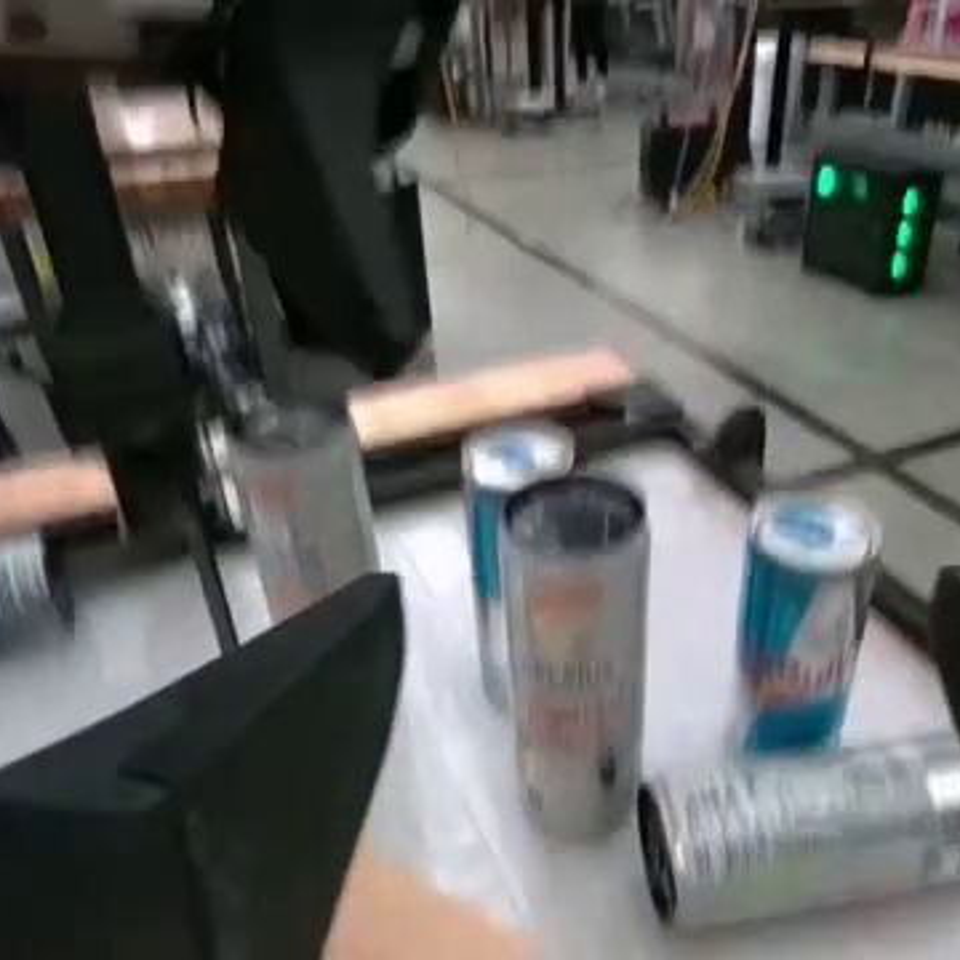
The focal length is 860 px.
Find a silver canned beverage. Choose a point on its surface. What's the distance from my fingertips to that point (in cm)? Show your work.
Where the fingertips would meet: pixel (666, 620), depth: about 10.9 cm
Silver canned beverage: pixel (814, 537), depth: about 34.1 cm
Forward = object depth - fingertip depth = 34.1 - 10.9 = 23.2 cm
Right of the fingertips: about 8.1 cm
Down from the fingertips: about 0.6 cm
Distance = sqrt(forward^2 + right^2 + down^2) = sqrt(23.2^2 + 8.1^2 + 0.6^2) = 24.6 cm
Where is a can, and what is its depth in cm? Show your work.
Pixel: (572, 545)
Edge pixels: (513, 657), (644, 657)
Apparent size = 644 - 513 = 131 px
True size: about 5.1 cm
Distance = focal length * true size / apparent size = 860 * 5.1 / 131 = 33.5 cm
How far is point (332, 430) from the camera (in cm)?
37.9
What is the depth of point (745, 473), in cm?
61.4
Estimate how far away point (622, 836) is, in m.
0.377
